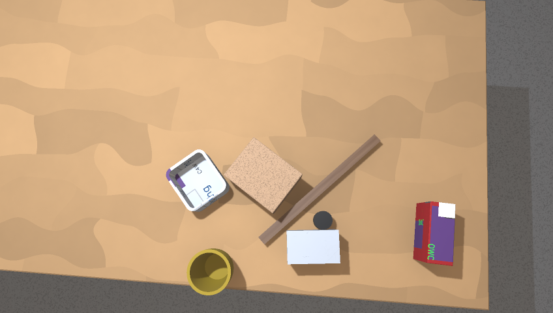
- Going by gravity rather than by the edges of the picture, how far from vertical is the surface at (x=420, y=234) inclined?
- roughly 0 degrees
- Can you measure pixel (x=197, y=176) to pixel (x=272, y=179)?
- roughly 133 mm
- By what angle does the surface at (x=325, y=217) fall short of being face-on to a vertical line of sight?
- roughly 0 degrees
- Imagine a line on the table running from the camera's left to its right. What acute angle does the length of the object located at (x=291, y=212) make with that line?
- roughly 41 degrees
